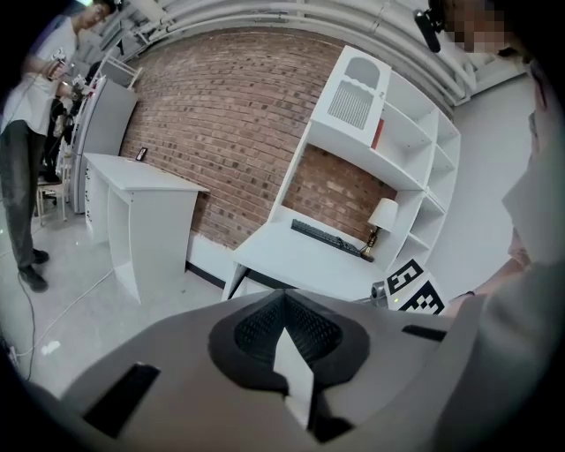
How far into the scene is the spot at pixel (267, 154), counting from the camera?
Roughly 83.1 centimeters
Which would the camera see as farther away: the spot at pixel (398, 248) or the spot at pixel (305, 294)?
The spot at pixel (398, 248)
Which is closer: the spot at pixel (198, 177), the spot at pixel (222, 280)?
The spot at pixel (198, 177)
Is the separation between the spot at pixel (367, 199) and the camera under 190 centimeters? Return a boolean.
True
